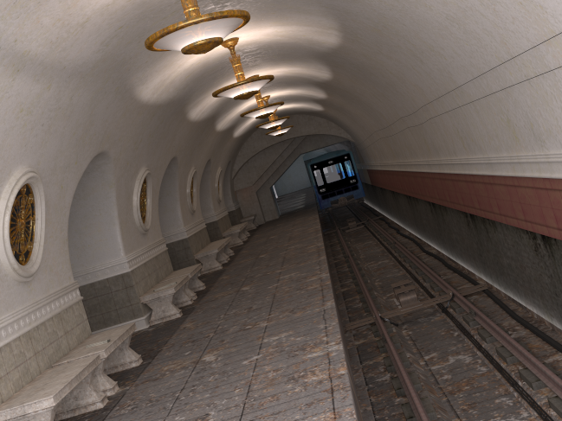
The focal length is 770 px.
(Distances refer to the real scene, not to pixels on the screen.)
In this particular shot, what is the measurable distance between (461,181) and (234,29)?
6.26 metres

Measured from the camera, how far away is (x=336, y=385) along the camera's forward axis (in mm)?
6318

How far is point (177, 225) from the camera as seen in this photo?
61.5 feet

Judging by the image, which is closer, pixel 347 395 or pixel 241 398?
pixel 347 395

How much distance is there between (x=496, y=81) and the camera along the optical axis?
7871 mm

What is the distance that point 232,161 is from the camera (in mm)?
29987

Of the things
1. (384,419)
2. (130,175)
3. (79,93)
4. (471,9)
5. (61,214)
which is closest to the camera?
(471,9)

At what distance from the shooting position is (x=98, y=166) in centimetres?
1191

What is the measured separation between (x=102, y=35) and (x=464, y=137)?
5.31m

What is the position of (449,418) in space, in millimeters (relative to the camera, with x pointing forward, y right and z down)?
(7987, 1728, 2130)

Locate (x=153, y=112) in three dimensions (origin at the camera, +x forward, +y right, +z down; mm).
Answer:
(13013, -2168, -1667)

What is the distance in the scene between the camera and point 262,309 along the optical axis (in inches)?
439

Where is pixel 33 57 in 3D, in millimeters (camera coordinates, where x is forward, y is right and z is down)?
(7097, -2308, -1428)

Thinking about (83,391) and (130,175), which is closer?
(83,391)

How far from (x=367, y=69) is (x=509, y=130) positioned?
5.46m

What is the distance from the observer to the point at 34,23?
658cm

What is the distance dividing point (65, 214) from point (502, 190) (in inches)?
221

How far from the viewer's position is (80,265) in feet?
41.9

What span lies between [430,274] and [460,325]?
3.34 metres

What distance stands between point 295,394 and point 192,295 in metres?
8.30

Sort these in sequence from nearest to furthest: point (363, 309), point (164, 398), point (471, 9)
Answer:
point (471, 9) → point (164, 398) → point (363, 309)

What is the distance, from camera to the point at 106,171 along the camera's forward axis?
1205cm

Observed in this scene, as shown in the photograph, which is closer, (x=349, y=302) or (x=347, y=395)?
(x=347, y=395)
